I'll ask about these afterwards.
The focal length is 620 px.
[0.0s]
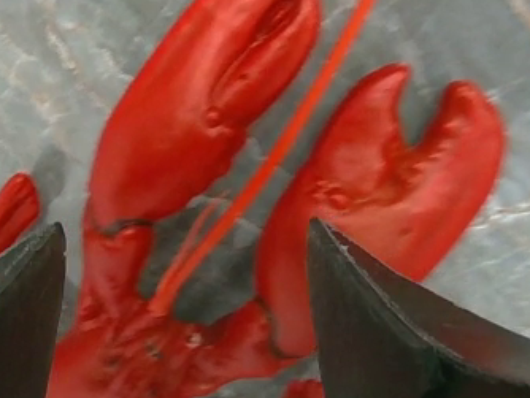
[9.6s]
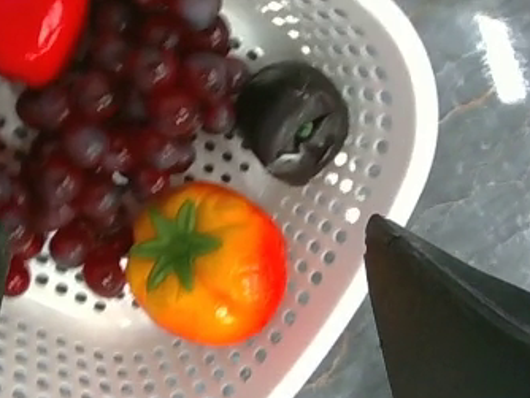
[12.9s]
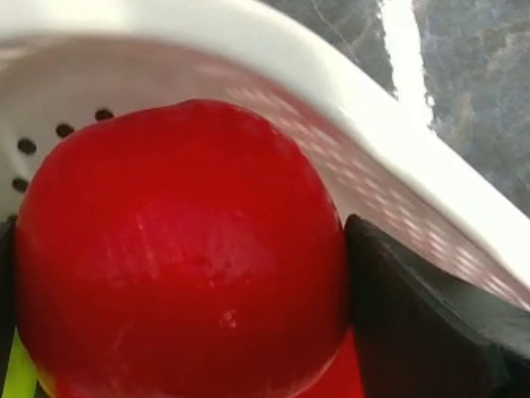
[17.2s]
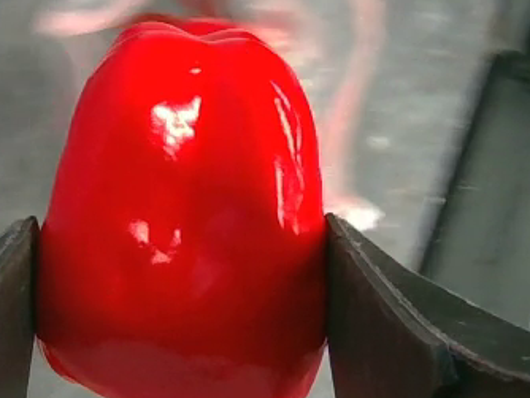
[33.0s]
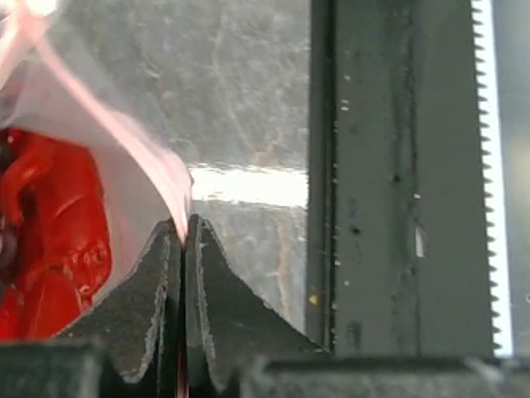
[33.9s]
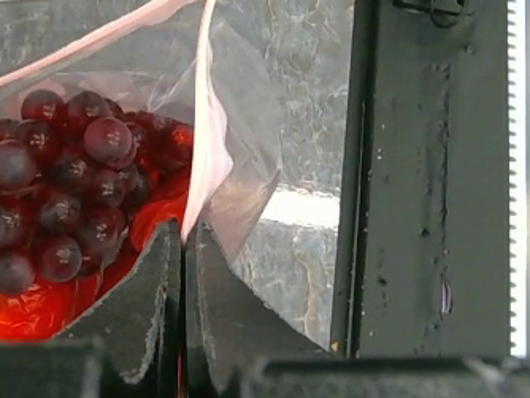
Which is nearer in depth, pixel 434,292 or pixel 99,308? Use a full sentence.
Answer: Measured from the camera, the closer of pixel 434,292 and pixel 99,308 is pixel 99,308.
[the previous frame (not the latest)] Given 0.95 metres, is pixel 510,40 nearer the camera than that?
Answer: yes
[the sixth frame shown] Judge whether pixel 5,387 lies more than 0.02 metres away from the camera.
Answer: yes
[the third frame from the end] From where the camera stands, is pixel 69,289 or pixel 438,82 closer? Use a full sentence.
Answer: Comparing pixel 69,289 with pixel 438,82, the nearer to the camera is pixel 69,289.
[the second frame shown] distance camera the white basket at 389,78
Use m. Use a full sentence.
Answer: The white basket at 389,78 is at a depth of 0.283 metres.
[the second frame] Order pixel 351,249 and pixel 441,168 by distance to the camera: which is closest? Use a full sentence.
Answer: Between pixel 351,249 and pixel 441,168, the one closer to the camera is pixel 351,249.
